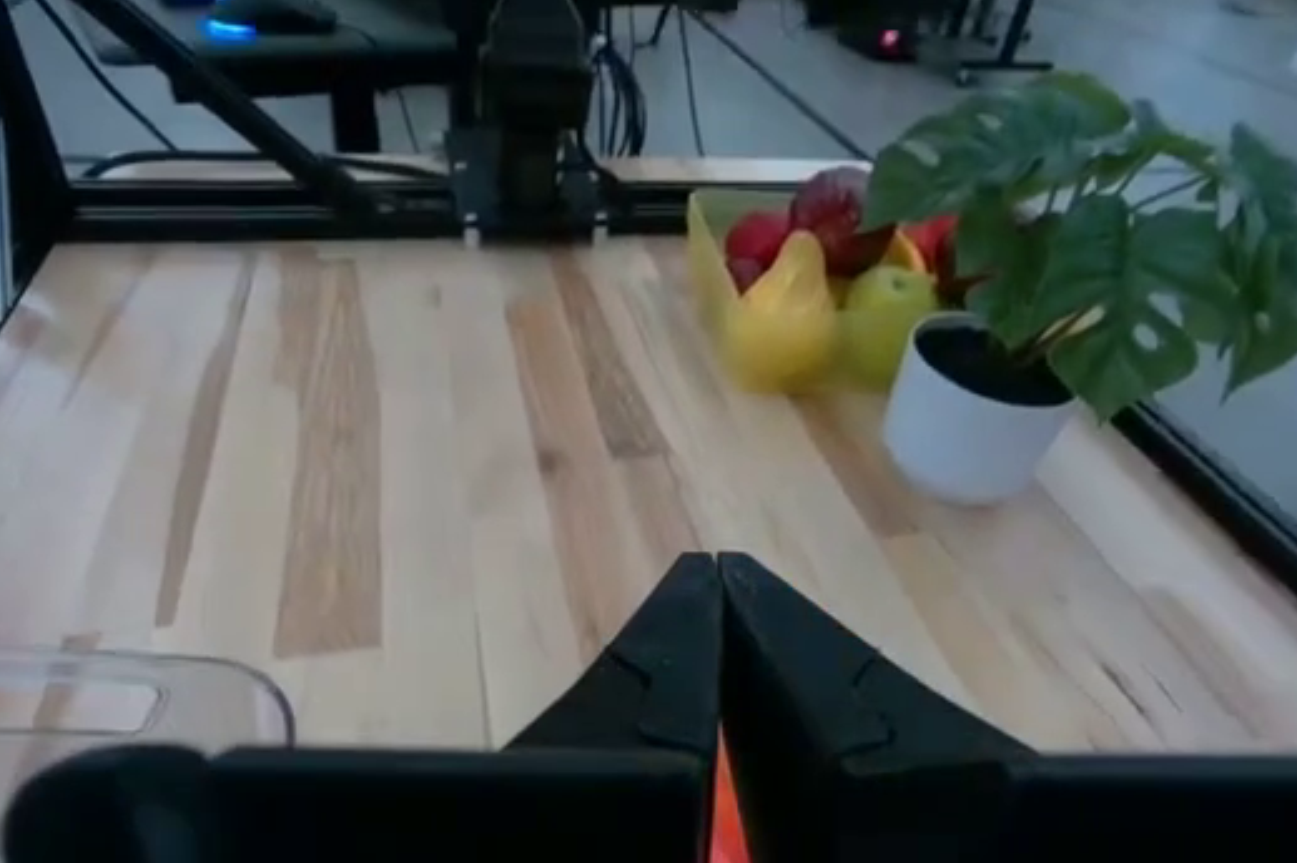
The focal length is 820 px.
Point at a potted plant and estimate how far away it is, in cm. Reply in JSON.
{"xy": [1130, 277], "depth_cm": 34.7}
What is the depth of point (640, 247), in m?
0.70
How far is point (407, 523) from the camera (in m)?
0.43
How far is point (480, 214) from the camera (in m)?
0.66
